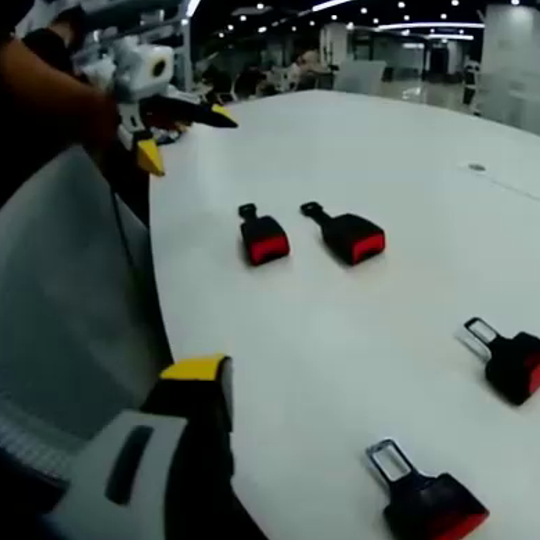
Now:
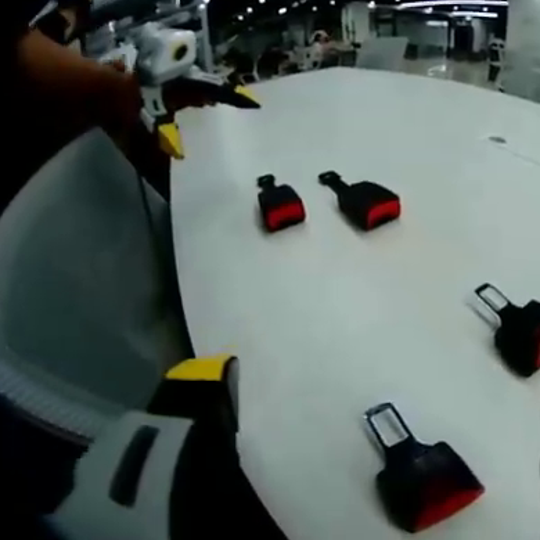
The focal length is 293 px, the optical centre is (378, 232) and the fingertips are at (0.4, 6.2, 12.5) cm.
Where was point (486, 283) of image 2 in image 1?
[475, 317]
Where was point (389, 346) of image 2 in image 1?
[383, 383]
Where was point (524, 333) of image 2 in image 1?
[514, 363]
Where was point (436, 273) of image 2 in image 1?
[424, 308]
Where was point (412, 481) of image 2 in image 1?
[419, 513]
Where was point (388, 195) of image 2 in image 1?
[372, 229]
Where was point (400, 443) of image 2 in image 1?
[404, 478]
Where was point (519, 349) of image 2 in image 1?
[511, 379]
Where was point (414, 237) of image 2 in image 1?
[399, 271]
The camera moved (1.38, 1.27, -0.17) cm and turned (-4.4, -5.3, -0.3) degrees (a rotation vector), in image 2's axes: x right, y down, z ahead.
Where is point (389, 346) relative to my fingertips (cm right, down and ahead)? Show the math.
Same point in image 1: (383, 383)
Lens distortion: significant, but it mostly cancels in the depth
Without the rotation = (383, 383) rotated by (4.4, 5.3, 0.3) degrees = (409, 356)
Shift in x = 409 - 389 = 20 px
Pixels from centre = 409 - 378 = 31 px
Depth = (focal length * move right - pixels from centre * move ahead) / shift = (293 * 1.38 - 31 * (-0.17)) / 20 = (404.34 - (-5.27)) / 20 = 409.61 / 20 = 20.5 cm
Right of the camera ≈ 0.8 cm
Down from the camera ≈ 8.5 cm
From the fingertips = (right, down, depth) - fingertips = (0.8, 8.5, 20.5) - (0.4, 6.2, 12.5) = (0.4, 2.3, 8.0) cm
Would closing now pinch that exact spot? no
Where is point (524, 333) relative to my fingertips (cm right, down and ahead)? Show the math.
Same point in image 1: (514, 363)
Lens distortion: too large to triangulate
Estimated depth ≈ 18.0 cm
Right of the camera ≈ 10.3 cm
Down from the camera ≈ 7.1 cm
From the fingertips = (right, down, depth) - fingertips = (10.3, 7.1, 18.0) - (0.4, 6.2, 12.5) = (9.9, 0.9, 5.5) cm
Would closing now pinch that exact spot? no
